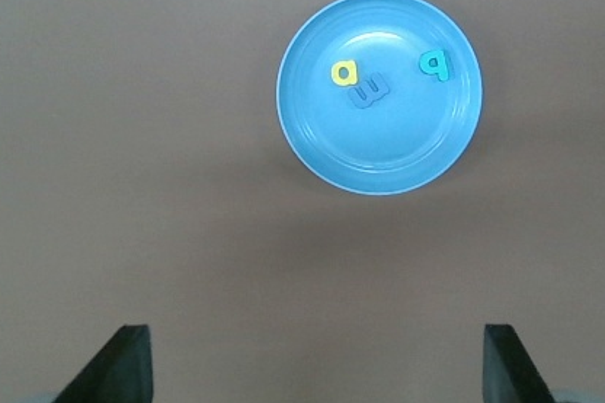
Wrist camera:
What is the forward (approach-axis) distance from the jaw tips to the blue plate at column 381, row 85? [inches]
15.8 inches
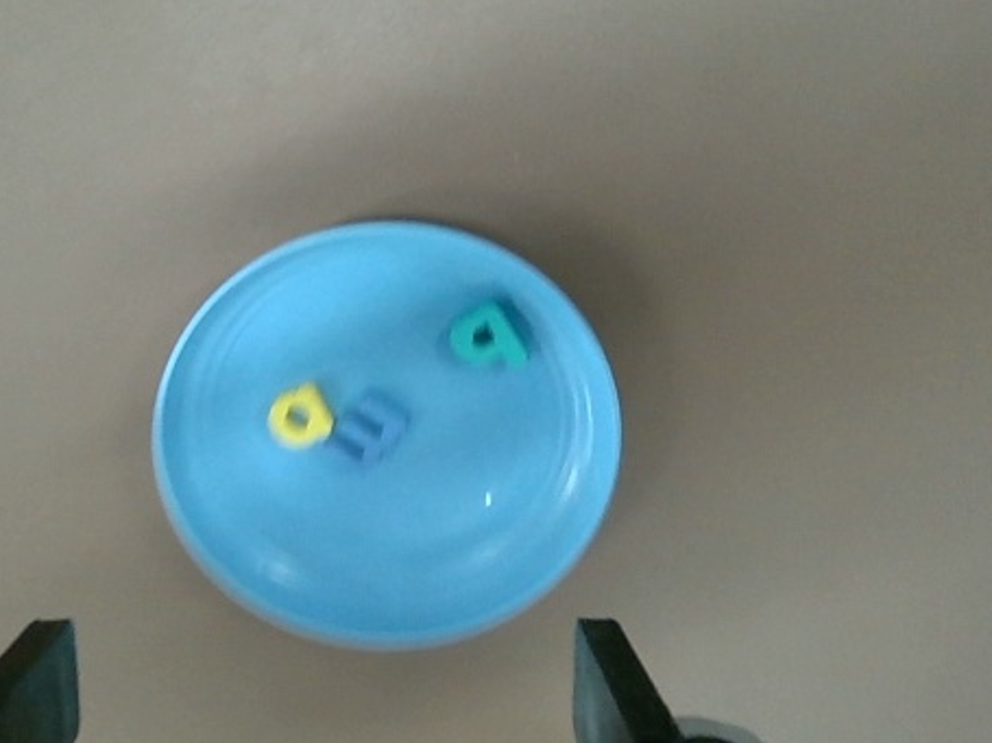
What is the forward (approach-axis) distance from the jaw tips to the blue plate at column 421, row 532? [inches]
8.8 inches
